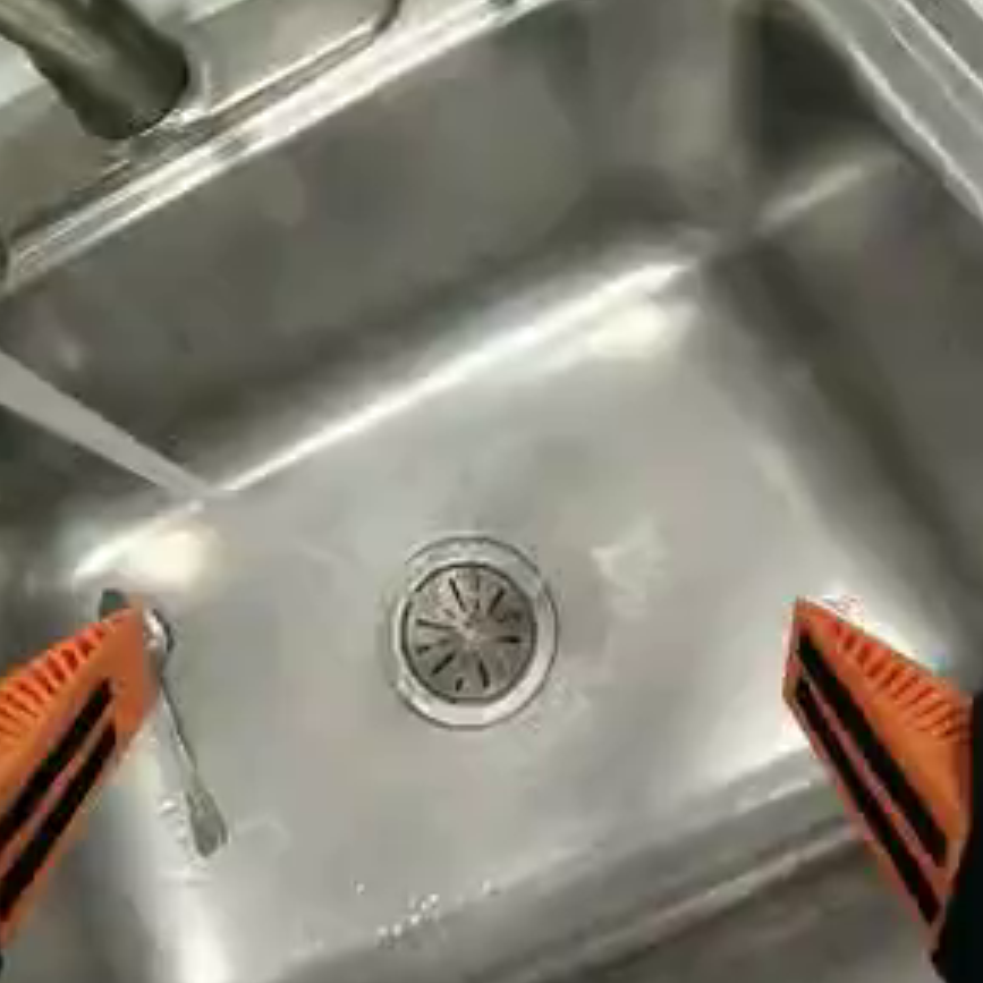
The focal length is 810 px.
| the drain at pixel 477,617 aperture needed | 10.3 cm |
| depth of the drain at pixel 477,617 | 50.9 cm |
